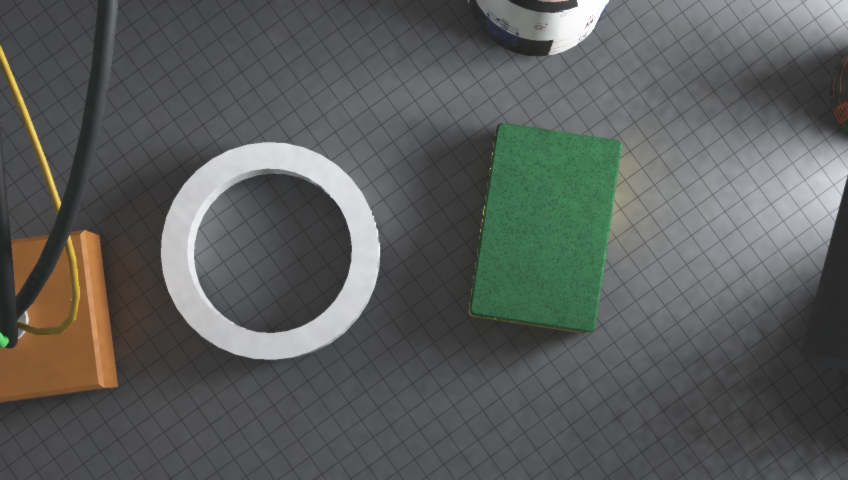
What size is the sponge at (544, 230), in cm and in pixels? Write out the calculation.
Actual size ≈ 8.9 cm
Endpoints: (531, 324), (560, 131)
Size in the image = sqrt((560 - 531)^2 + (324 - 131)^2) = 195 px
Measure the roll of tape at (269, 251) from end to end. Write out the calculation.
Actual size ≈ 10.1 cm
Endpoints: (161, 251), (379, 251)
Size in the image = 379 - 161 = 218 px
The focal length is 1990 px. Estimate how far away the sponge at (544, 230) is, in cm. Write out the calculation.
Distance from the camera = focal length * actual size / size in the image = 1990 * 8.9 / 195 = 90.8 cm
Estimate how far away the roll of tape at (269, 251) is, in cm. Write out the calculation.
Distance from the camera = focal length * actual size / size in the image = 1990 * 10.1 / 218 = 92.2 cm
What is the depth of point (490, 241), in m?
0.911
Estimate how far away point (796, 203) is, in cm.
94.2
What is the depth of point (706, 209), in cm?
94.2
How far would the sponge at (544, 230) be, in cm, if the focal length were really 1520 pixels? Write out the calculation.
Distance from the camera = focal length * actual size / size in the image = 1520 * 8.9 / 195 = 69.4 cm
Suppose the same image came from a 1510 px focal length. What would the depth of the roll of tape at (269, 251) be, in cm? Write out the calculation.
Distance from the camera = focal length * actual size / size in the image = 1510 * 10.1 / 218 = 70.0 cm
